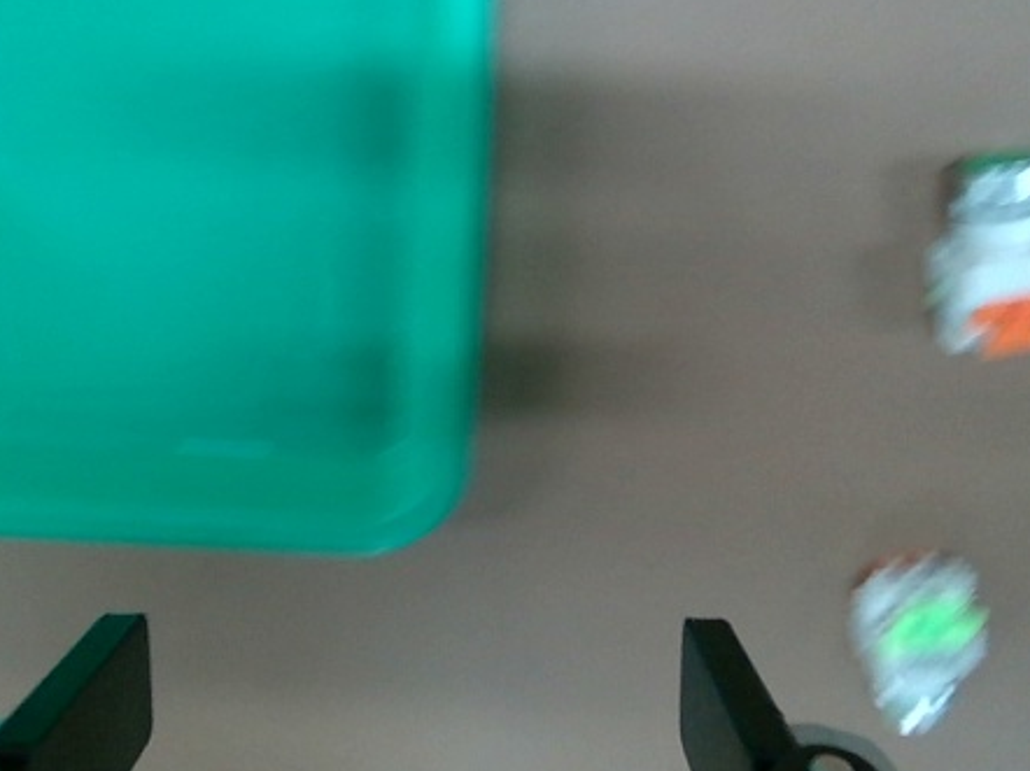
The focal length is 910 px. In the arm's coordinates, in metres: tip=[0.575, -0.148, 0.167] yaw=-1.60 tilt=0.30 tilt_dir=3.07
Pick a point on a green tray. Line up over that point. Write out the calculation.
Green tray: pixel (99, 147)
Spot straight below the gripper: (448, 318)
Error right in the image ≈ -0.119 m
Error up in the image ≈ 0.055 m
Image right, in the arm's axes = (cos(yaw), sin(yaw)) = (cos(-1.60), sin(-1.60)) = (-0.029, -1.000)
Image up, in the arm's axes = (-sin(yaw), cos(yaw)) = (1.000, -0.029)
Move = error right × image right + error up × image up = -0.119 × (-0.029, -1.000) + 0.055 × (1.000, -0.029) = (0.058, 0.117) m
Target = tip + move = (0.575, -0.148) + (0.058, 0.117) = (0.633, -0.031) m
Distance to move = √(0.058² + 0.117²) = 0.131 m
Lined up to begin with (within 0.02 m)? 0.131 ≥ 0.02, so no
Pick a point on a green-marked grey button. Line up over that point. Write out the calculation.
Green-marked grey button: pixel (921, 637)
Spot straight below the gripper: (448, 318)
Error right in the image ≈ 0.181 m
Error up in the image ≈ -0.139 m
Image right, in the arm's axes = (cos(yaw), sin(yaw)) = (cos(-1.60), sin(-1.60)) = (-0.029, -1.000)
Image up, in the arm's axes = (-sin(yaw), cos(yaw)) = (1.000, -0.029)
Move = error right × image right + error up × image up = 0.181 × (-0.029, -1.000) + (-0.139) × (1.000, -0.029) = (-0.144, -0.177) m
Target = tip + move = (0.575, -0.148) + (-0.144, -0.177) = (0.431, -0.325) m
Distance to move = √((-0.144)² + (-0.177)²) = 0.228 m
Lined up to begin with (within 0.02 m)? 0.228 ≥ 0.02, so no
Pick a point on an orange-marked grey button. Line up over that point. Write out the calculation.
Orange-marked grey button: pixel (1005, 271)
Spot straight below the gripper: (448, 318)
Error right in the image ≈ 0.184 m
Error up in the image ≈ 0.013 m
Image right, in the arm's axes = (cos(yaw), sin(yaw)) = (cos(-1.60), sin(-1.60)) = (-0.029, -1.000)
Image up, in the arm's axes = (-sin(yaw), cos(yaw)) = (1.000, -0.029)
Move = error right × image right + error up × image up = 0.184 × (-0.029, -1.000) + 0.013 × (1.000, -0.029) = (0.008, -0.184) m
Target = tip + move = (0.575, -0.148) + (0.008, -0.184) = (0.583, -0.332) m
Distance to move = √(0.008² + (-0.184)²) = 0.184 m
Lined up to begin with (within 0.02 m)? 0.184 ≥ 0.02, so no
